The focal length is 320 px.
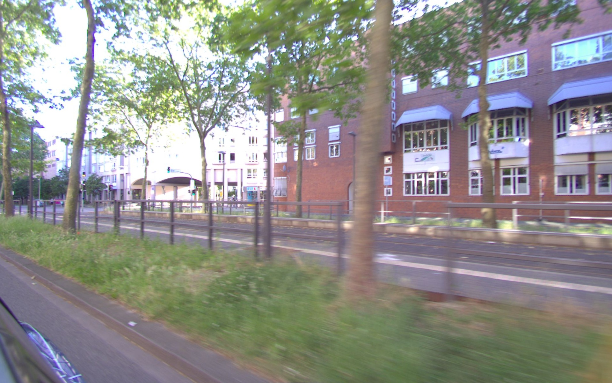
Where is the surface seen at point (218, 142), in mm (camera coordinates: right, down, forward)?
(-14311, -7994, 55086)

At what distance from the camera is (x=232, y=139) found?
2223 inches

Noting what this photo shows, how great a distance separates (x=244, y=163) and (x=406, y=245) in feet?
157

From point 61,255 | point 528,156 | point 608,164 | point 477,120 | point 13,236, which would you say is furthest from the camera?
point 477,120

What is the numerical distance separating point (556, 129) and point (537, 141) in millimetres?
1296

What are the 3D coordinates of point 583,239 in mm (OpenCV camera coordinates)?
(8060, 1372, 9081)

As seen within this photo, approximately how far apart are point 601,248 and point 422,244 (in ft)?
15.5

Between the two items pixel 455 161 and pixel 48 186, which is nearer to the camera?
pixel 455 161

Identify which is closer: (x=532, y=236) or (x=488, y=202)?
(x=488, y=202)

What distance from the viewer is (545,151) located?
22.9 m

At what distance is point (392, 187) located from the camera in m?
30.0

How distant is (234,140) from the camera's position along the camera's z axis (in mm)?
55130

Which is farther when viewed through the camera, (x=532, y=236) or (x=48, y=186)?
(x=48, y=186)

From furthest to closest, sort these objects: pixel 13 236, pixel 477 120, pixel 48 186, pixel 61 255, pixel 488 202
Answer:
pixel 48 186 → pixel 477 120 → pixel 13 236 → pixel 61 255 → pixel 488 202

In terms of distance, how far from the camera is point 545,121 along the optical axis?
22.9 meters

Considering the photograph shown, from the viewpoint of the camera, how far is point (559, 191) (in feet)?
73.3

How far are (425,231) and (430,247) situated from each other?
3.23m

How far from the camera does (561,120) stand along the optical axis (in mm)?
22055

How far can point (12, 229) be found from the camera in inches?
452

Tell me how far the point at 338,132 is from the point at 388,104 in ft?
102

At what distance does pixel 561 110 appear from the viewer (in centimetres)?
2211

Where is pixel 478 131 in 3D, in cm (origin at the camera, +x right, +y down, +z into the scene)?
(1389, -446, 2497)

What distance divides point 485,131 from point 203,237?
24240 millimetres
